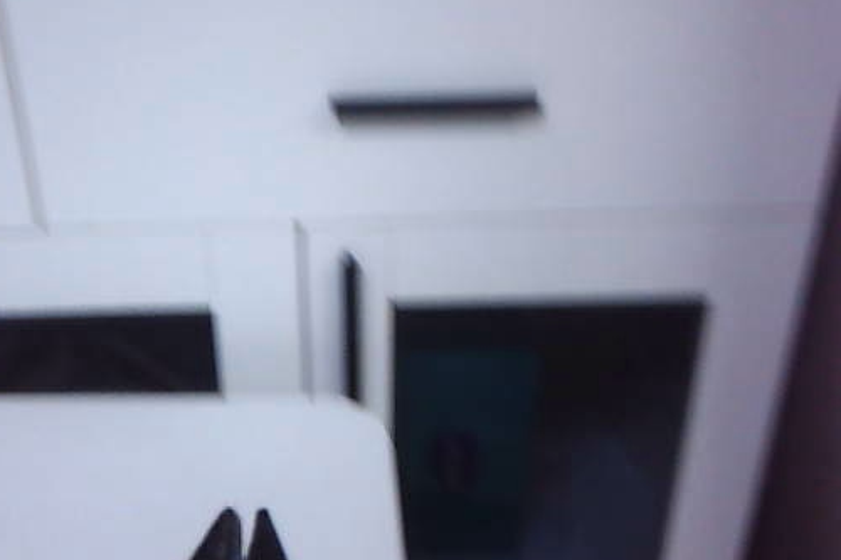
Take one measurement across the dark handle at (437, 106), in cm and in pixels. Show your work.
Real size ≈ 14.7 cm
Opposite edges: (334, 111), (540, 102)
Size in the image = √((540 − 334)² + (111 − 102)²) = 206 px
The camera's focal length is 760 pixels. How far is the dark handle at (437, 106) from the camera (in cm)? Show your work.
Distance = focal length × real size / size in the image = 760 × 14.7 / 206 = 54.2 cm
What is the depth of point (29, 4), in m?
0.525
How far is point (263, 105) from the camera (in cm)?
55.3
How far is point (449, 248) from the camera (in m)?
0.596
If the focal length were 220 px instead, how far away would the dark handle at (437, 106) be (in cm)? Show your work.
Distance = focal length × real size / size in the image = 220 × 14.7 / 206 = 15.7 cm
